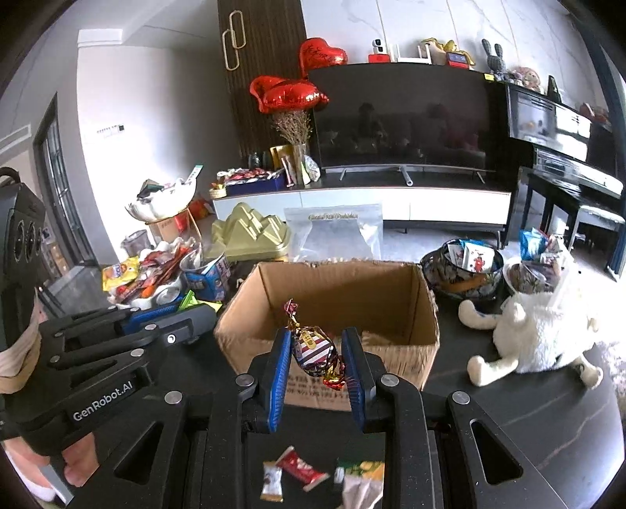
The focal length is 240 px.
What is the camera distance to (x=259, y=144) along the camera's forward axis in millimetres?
1588

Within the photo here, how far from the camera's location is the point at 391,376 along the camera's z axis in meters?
0.08

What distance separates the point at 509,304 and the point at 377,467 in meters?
0.31

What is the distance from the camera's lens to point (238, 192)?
1471mm

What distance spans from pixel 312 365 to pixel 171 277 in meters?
0.45

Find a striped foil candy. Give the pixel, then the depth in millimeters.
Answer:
(315, 351), 110 millimeters

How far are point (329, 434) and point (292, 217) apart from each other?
1.326ft

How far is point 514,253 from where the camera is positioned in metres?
1.19

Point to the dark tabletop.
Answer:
(509, 415)

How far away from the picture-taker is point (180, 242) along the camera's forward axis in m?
0.59

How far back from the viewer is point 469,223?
1.24m

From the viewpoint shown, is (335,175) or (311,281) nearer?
(311,281)

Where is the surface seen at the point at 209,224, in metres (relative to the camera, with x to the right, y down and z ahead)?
(-1.101, -0.462, 2.270)

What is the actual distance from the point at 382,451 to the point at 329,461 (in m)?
0.07

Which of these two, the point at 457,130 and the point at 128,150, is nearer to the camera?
the point at 457,130

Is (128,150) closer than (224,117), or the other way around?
(128,150)

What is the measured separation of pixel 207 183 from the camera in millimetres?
2809

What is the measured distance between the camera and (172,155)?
2175mm

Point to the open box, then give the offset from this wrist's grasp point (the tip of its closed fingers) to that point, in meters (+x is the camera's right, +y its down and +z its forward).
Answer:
(329, 313), offset (0.018, 0.034, 0.250)

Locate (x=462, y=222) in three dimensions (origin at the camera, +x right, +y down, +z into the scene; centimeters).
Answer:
(87.5, -28.6, 124.5)
